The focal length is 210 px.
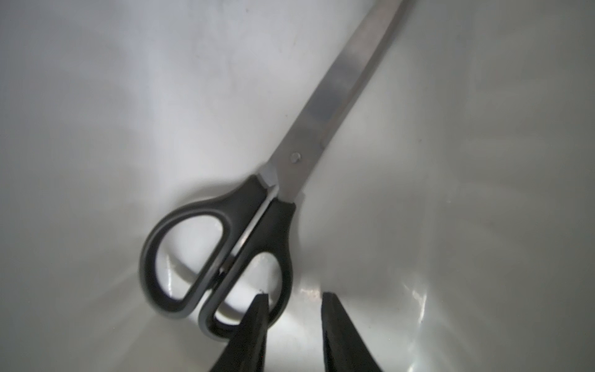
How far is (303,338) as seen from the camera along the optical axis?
0.11 metres

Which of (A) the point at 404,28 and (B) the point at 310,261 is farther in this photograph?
(B) the point at 310,261

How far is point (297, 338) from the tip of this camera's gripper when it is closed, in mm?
32

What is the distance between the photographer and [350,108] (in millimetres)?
88

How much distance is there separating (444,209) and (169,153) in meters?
0.13

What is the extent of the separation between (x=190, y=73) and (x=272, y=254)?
8.3 centimetres

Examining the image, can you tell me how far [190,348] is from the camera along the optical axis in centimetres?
12.0

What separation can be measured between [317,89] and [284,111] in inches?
0.64

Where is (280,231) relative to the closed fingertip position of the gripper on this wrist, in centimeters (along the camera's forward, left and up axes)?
(-0.2, 0.7, 3.2)

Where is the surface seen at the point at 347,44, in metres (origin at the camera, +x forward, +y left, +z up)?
(0.083, -0.021, 0.053)

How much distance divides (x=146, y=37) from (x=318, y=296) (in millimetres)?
136

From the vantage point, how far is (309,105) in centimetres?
8.9

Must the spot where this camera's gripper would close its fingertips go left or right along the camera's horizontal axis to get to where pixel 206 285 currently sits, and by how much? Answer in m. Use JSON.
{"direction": "left", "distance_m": 0.042}

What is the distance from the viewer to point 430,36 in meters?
0.08

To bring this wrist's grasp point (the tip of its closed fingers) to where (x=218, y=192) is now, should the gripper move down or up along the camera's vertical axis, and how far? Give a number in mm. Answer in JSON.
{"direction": "up", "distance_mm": 48}

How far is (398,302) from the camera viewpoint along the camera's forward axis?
0.339ft

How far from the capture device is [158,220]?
4.18 inches

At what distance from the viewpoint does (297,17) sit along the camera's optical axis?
8.3 centimetres

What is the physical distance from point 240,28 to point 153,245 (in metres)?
0.10

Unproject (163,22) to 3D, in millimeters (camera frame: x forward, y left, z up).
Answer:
(87, 55, 64)

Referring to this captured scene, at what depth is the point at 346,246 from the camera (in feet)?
0.33

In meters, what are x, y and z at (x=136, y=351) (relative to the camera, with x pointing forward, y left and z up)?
(0.101, 0.076, -0.075)

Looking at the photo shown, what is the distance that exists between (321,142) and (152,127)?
0.08m
